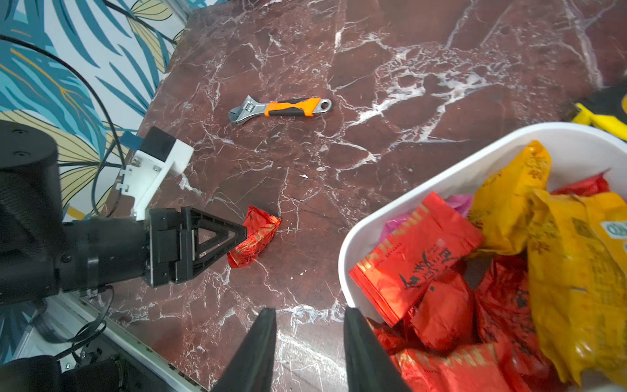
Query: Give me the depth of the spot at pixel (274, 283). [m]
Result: 0.303 m.
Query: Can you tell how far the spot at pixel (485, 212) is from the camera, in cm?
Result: 19.1 cm.
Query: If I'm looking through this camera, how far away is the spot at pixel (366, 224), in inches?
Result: 8.6 in.
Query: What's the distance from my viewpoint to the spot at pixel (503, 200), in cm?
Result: 17.8 cm.
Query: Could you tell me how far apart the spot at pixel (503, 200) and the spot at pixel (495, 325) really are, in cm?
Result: 8.8 cm.
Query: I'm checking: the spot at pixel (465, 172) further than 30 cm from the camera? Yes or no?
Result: No.
